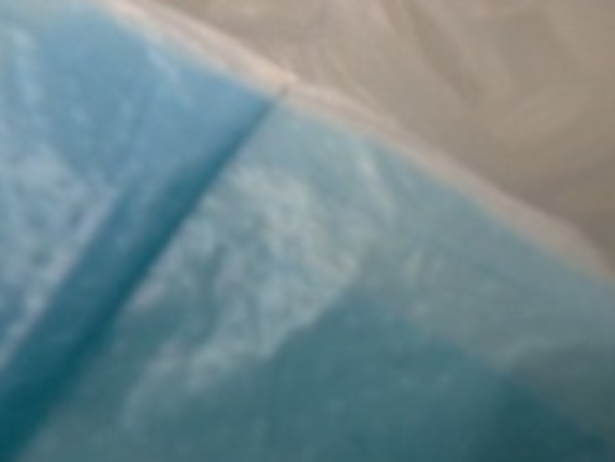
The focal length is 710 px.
Input: Roughly how much farther back than the bag located at x=266, y=440 is the surface at x=404, y=37? In inches, please. Number only.
Output: 5.9
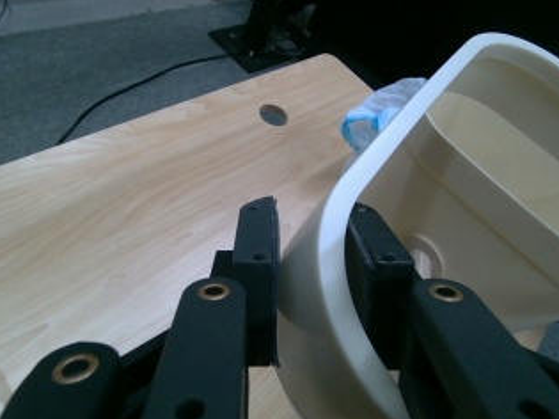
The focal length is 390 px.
Input: Roughly how much farther back than the surface at x=389, y=96 is the surface at x=71, y=102? In inches, please. Number only.
Output: 31.7
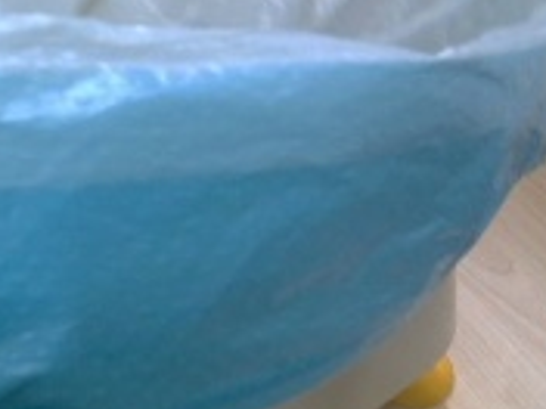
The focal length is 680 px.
Input: Roughly how much farther back than the surface at x=414, y=333 is the surface at x=479, y=333? In inches, please. Number only.
Output: 3.7
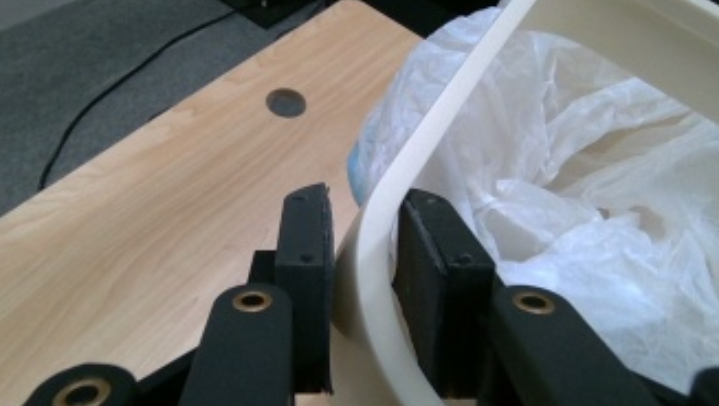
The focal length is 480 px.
Input: Roughly how much farther back than the surface at x=1, y=374 is the surface at x=16, y=80? In inches, please. Number only.
Output: 37.1
